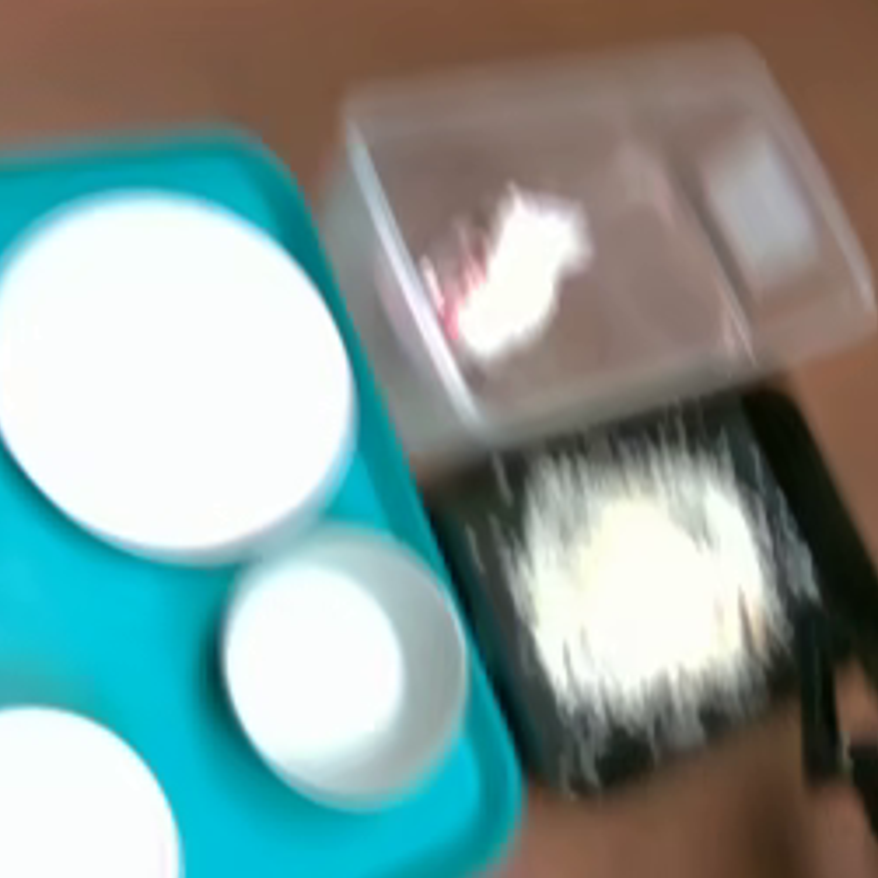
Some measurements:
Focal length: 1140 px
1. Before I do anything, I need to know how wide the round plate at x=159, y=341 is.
The round plate at x=159, y=341 is approximately 181 millimetres in width.
